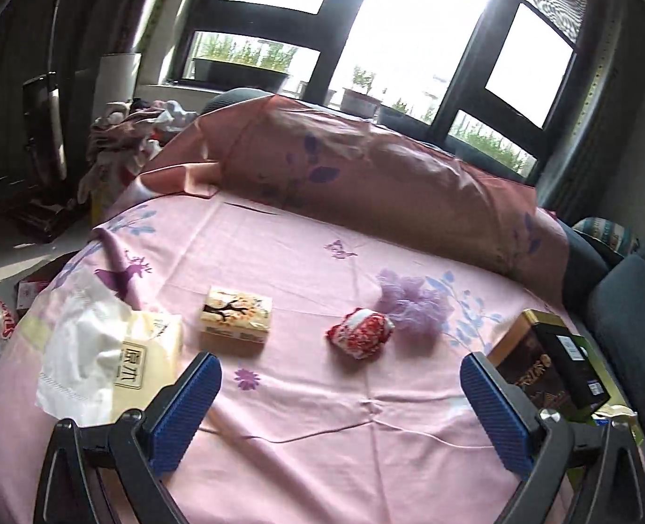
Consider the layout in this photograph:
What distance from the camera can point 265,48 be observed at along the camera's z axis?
0.992 meters

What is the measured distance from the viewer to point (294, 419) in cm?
23.3

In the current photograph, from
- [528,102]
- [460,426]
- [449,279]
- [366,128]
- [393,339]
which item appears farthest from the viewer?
[528,102]

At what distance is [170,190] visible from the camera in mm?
465

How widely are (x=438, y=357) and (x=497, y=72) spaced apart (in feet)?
4.487

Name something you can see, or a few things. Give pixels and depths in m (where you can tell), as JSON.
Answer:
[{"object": "small patterned tissue box", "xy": [236, 320], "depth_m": 0.278}, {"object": "pink sheet", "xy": [296, 482], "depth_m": 0.178}, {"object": "pink pillow", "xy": [367, 162], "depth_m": 0.583}, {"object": "purple mesh puff", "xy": [413, 300]}]

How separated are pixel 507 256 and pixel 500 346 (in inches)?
17.57

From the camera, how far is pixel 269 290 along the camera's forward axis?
363mm

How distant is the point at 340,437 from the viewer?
0.228m

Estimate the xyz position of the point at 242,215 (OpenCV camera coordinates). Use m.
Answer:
(-0.140, -0.082, 0.485)

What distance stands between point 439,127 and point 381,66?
15.45 inches

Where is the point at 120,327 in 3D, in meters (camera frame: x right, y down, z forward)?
(-0.163, 0.050, 0.185)

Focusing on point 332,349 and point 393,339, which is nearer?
point 332,349

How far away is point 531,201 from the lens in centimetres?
62.1

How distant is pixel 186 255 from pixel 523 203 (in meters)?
0.782

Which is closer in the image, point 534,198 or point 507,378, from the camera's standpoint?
point 507,378

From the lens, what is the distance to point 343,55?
103.5 cm

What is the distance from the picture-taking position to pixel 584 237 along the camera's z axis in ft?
2.680
